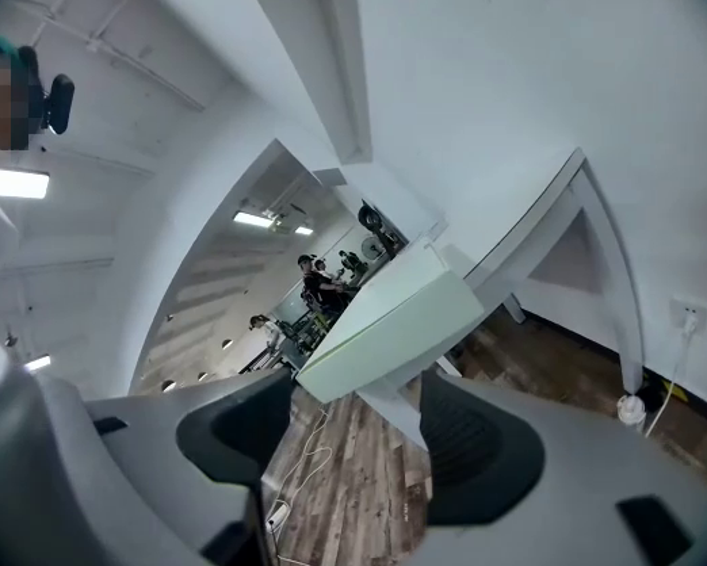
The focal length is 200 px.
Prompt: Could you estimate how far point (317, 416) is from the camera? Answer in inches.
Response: It's 84.2 inches away.

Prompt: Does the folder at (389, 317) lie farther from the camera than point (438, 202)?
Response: no

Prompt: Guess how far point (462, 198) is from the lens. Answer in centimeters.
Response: 75.5 centimeters or so.

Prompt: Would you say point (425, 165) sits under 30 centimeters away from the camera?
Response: no

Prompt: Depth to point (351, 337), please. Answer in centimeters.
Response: 22.3 centimeters.

